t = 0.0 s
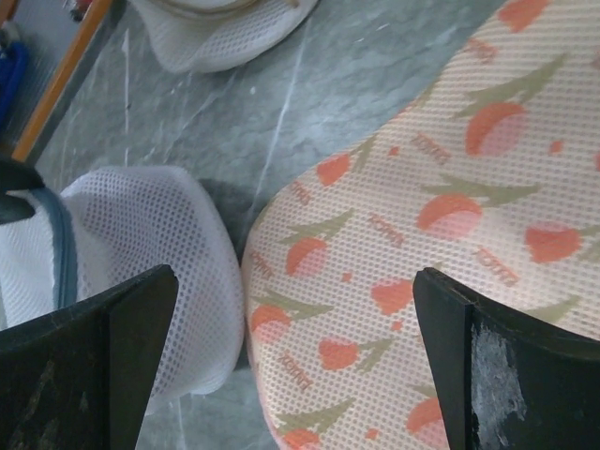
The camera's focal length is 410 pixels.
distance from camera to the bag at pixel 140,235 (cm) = 24.3
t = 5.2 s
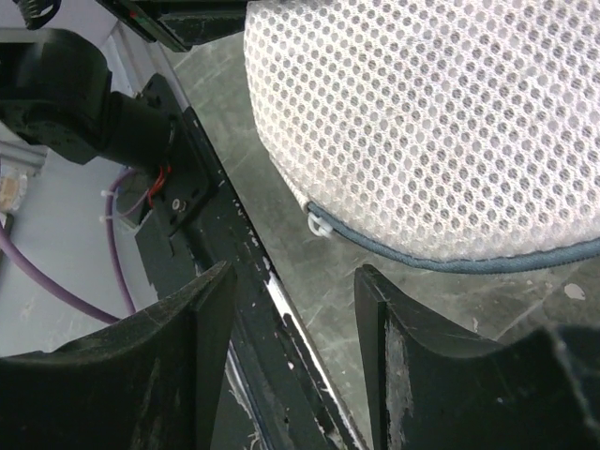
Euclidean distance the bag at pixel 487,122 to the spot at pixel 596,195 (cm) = 3.1
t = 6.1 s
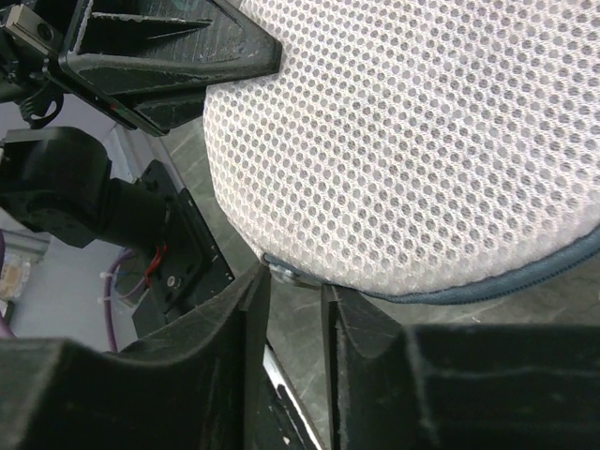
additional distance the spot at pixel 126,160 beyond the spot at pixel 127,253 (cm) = 10.9
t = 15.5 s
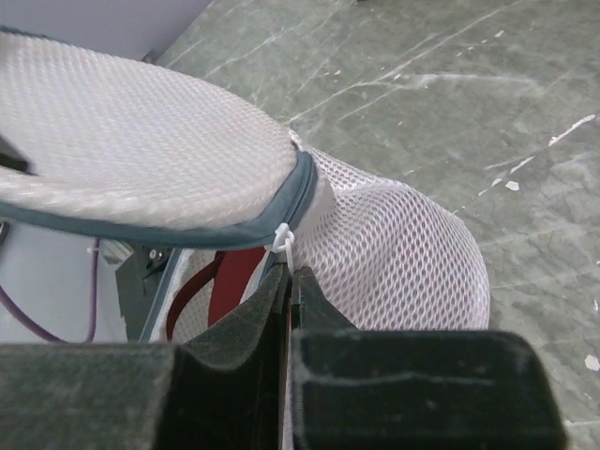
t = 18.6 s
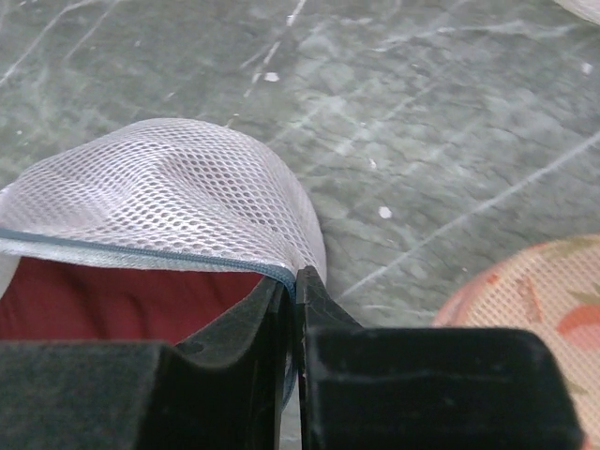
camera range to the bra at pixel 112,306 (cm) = 21.2
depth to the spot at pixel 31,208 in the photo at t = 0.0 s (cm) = 22.6
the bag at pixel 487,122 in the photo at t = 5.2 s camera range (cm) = 10.4
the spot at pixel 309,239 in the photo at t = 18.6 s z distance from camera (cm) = 19.7
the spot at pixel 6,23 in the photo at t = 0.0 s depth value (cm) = 49.1
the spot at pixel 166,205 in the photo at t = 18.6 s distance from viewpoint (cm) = 16.2
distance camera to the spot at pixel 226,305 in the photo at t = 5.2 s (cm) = 13.2
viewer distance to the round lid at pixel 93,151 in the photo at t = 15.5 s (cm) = 13.1
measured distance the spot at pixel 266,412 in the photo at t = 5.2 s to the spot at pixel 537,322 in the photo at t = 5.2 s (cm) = 17.4
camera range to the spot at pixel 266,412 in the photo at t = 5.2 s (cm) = 26.7
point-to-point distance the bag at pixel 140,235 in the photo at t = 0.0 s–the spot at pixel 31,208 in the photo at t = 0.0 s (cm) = 5.8
